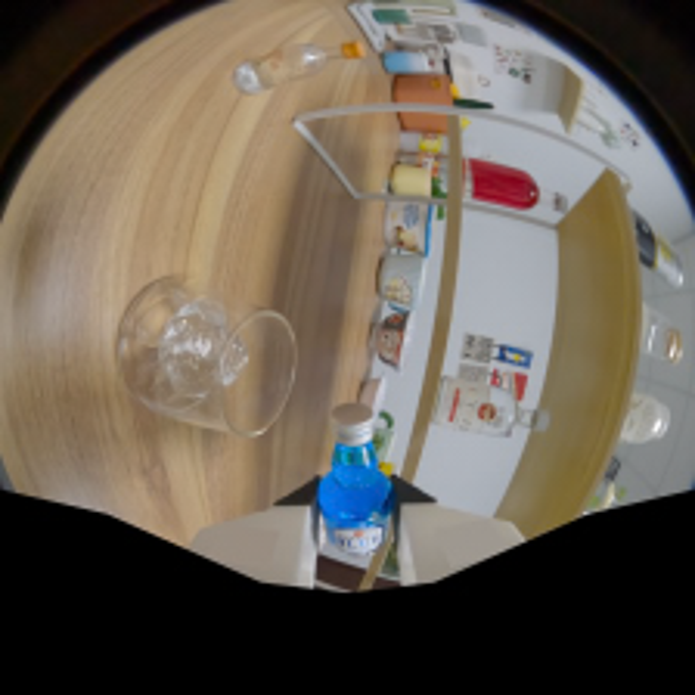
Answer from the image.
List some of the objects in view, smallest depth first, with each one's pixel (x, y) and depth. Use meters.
1. clear drinking glass: [193, 358]; 0.103 m
2. wooden shelf: [454, 193]; 0.152 m
3. red bottle: [491, 184]; 0.159 m
4. clear liquor bottle: [479, 408]; 0.172 m
5. decorated ceramic mug: [408, 224]; 0.522 m
6. yellow cup: [404, 178]; 0.528 m
7. decorated ceramic mug: [401, 277]; 0.550 m
8. decorated ceramic mug: [392, 336]; 0.556 m
9. decorated ceramic mug: [373, 392]; 0.612 m

